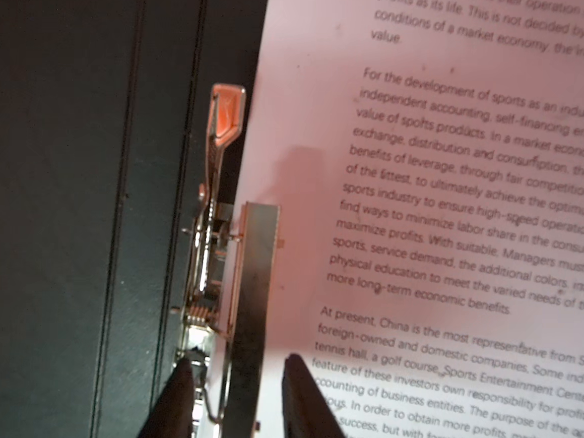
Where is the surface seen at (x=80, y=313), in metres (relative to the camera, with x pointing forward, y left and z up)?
(0.112, 0.074, -0.031)

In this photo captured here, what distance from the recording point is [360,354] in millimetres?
124

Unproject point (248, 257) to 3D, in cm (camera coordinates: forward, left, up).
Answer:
(8.9, 1.2, -0.9)

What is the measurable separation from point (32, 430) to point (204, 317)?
7.7 centimetres

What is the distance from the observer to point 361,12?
4.16 inches

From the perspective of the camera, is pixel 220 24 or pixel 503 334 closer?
pixel 220 24

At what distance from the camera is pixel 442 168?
0.12 meters

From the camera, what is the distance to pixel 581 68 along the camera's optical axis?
0.12 meters

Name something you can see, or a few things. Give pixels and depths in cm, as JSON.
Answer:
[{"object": "clamp bar", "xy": [252, 306], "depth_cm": 9.2}]

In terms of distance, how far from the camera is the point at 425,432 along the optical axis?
13.0 cm

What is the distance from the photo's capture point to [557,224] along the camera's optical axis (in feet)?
0.40

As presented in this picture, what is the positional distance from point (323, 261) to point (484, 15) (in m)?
0.09

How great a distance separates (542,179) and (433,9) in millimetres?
61

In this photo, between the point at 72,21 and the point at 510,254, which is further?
the point at 510,254

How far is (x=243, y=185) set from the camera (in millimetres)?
110

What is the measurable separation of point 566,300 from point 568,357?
1.7 cm

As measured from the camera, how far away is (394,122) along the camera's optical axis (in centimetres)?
11.3
